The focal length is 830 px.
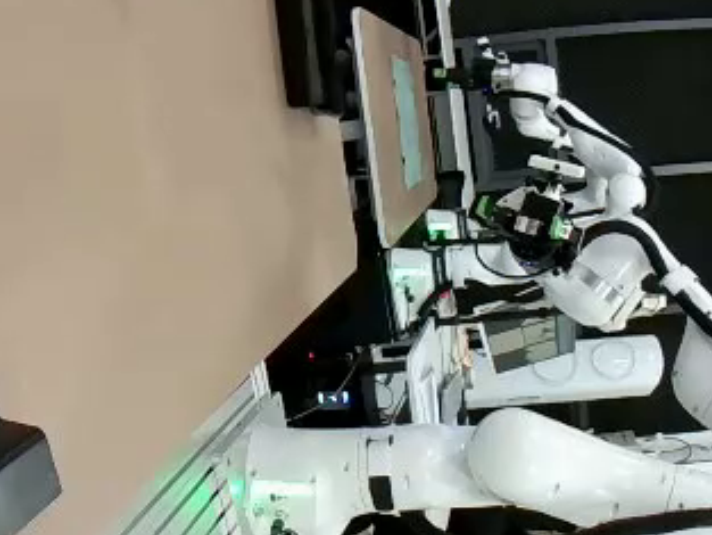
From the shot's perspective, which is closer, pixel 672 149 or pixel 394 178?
pixel 394 178

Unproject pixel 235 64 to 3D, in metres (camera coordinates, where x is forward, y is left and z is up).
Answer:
(0.745, 0.113, 0.188)

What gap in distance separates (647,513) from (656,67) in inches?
165.85

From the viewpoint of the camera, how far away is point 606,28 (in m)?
4.547

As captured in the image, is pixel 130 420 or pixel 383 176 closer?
pixel 130 420

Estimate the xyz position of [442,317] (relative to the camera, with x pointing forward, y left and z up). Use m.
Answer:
(2.474, -0.259, -0.149)

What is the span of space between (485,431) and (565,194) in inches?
16.27

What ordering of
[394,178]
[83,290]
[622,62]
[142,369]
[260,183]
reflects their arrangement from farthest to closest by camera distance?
[622,62] → [394,178] → [260,183] → [142,369] → [83,290]

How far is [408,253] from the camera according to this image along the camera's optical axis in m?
2.164

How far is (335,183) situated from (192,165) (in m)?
0.447

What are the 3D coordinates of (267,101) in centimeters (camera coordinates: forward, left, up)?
(83.2, 9.2, 17.0)

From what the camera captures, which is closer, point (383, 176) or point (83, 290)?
point (83, 290)

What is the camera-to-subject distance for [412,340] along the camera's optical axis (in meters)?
2.166

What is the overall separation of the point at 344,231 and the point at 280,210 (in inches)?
10.25

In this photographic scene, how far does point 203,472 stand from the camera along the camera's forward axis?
0.908 metres

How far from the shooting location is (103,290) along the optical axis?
0.477 m

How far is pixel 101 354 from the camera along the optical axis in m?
0.466

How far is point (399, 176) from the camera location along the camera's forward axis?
7.408 ft

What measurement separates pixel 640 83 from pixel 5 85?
4.689 meters

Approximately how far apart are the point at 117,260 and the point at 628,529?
65.7 cm

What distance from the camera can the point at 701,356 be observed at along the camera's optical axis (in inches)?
40.25

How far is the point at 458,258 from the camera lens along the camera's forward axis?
2152mm

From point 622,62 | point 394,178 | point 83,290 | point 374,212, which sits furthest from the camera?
point 622,62
